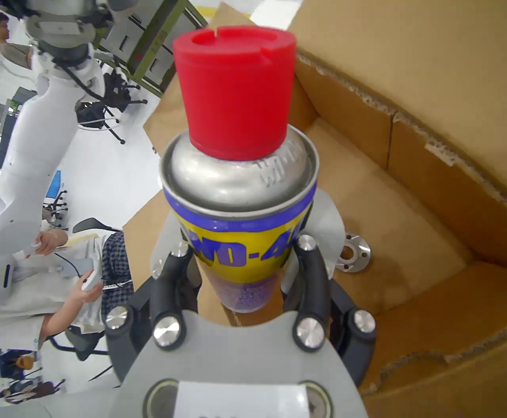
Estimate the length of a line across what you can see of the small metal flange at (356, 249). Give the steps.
Physical size ≈ 5.2 cm
Endpoints: (349, 272), (361, 237)
Size in the image = √((361 - 349)² + (272 - 237)²) = 37 px
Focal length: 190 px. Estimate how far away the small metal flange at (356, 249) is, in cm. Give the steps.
Depth = focal length × physical size / size in the image = 190 × 5.2 / 37 = 26.7 cm
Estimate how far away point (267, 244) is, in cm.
7.9
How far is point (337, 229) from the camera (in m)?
0.097
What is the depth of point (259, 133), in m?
0.061
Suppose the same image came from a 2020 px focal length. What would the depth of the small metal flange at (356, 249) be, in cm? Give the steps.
Depth = focal length × physical size / size in the image = 2020 × 5.2 / 37 = 283.9 cm
